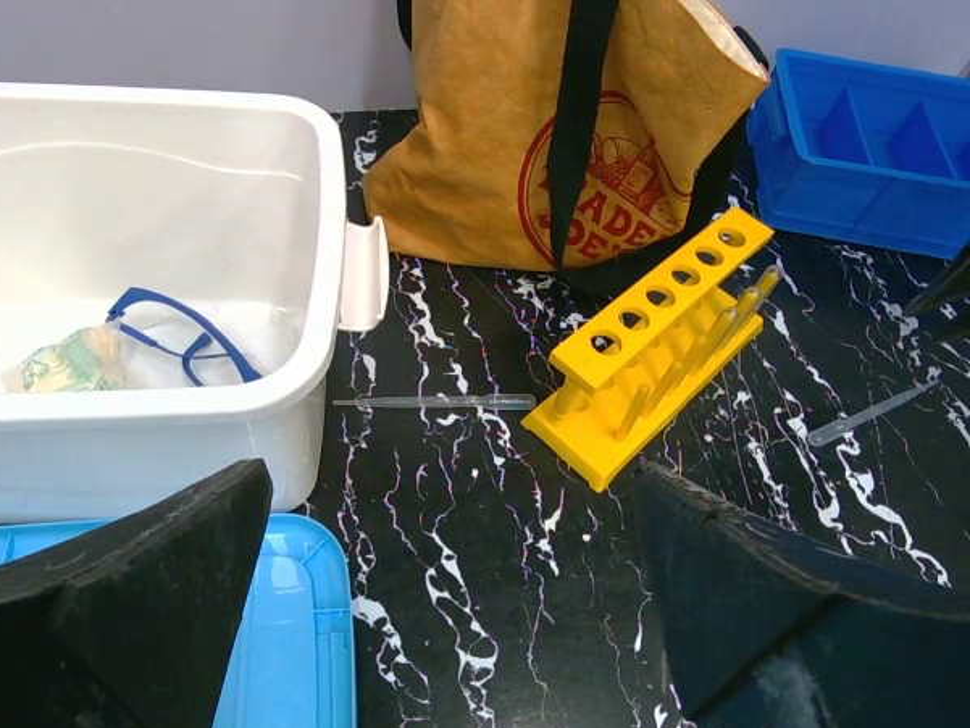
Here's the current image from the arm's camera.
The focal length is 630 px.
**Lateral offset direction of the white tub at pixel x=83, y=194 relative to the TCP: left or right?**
left

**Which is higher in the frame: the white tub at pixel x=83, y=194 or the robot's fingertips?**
the white tub at pixel x=83, y=194

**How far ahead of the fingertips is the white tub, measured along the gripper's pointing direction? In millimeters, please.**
292

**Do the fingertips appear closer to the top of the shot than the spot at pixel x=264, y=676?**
yes

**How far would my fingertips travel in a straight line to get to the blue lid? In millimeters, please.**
281

